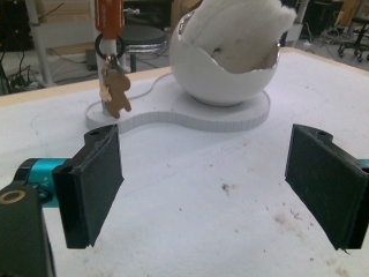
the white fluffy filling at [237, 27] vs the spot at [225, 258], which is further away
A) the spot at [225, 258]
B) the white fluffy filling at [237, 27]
B
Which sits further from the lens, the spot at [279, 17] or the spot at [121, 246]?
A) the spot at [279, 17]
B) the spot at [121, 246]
A
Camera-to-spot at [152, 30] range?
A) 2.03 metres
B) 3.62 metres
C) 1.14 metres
C
